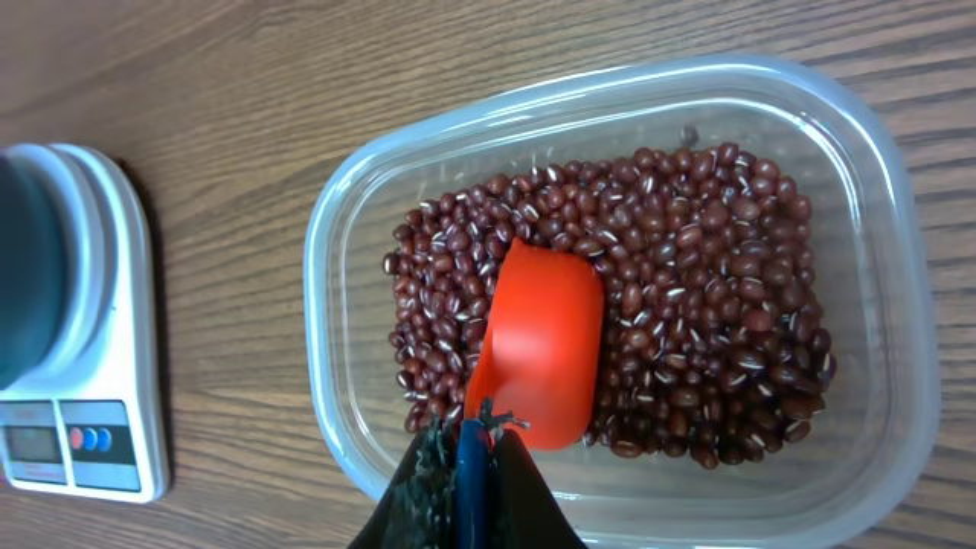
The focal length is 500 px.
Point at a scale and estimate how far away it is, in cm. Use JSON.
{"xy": [83, 441], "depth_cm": 30.0}
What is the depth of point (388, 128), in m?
0.24
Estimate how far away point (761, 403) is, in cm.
13.1
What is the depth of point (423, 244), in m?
0.17
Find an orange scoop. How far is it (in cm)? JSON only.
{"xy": [537, 363], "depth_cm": 13.3}
